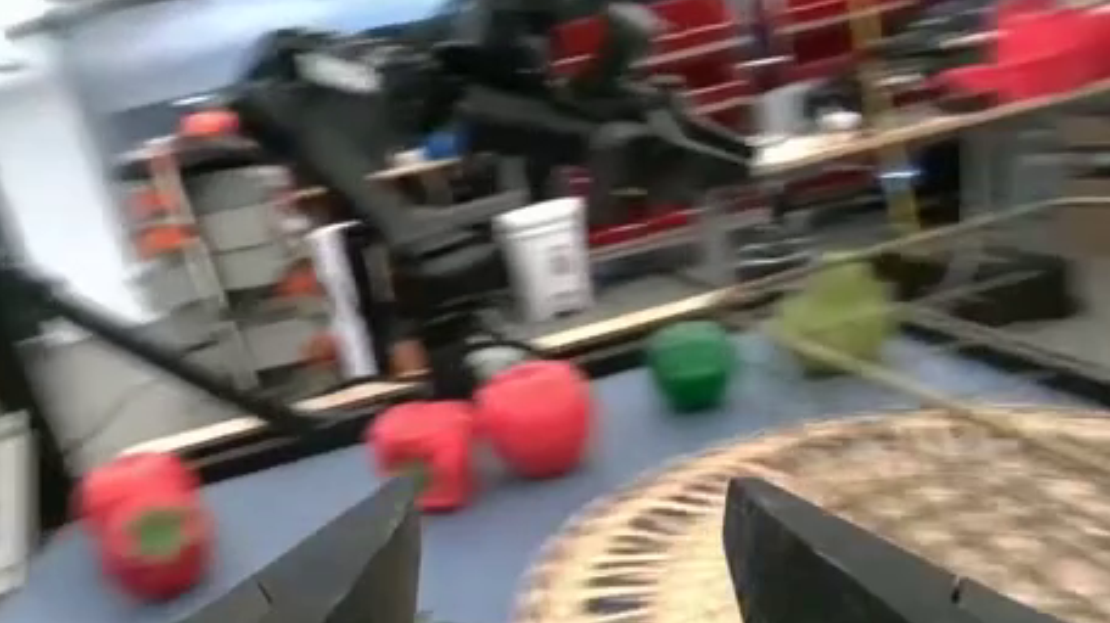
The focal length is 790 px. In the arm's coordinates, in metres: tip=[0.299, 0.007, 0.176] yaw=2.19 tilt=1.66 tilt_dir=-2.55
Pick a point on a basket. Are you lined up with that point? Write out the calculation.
Basket: pixel (1028, 517)
Spot straight below the gripper: below the picture
Offset right in the picture ≈ 0.204 m
Offset up in the picture ≈ 0.236 m
Picture right, in the arm's axes = (cos(yaw), sin(yaw)) = (cos(2.19), sin(2.19)) = (-0.580, 0.814)
Picture up, in the arm's axes = (-sin(yaw), cos(yaw)) = (-0.814, -0.580)
Move = offset right × picture right + offset up × picture up = 0.204 × (-0.580, 0.814) + 0.236 × (-0.814, -0.580) = (-0.310, 0.029) m
New position = tip + move = (0.299, 0.007) + (-0.310, 0.029) = (-0.011, 0.036) m
Distance to move = √((-0.310)² + 0.029²) = 0.311 m
Lined up (within 0.02 m)? 0.311 ≥ 0.02, so no
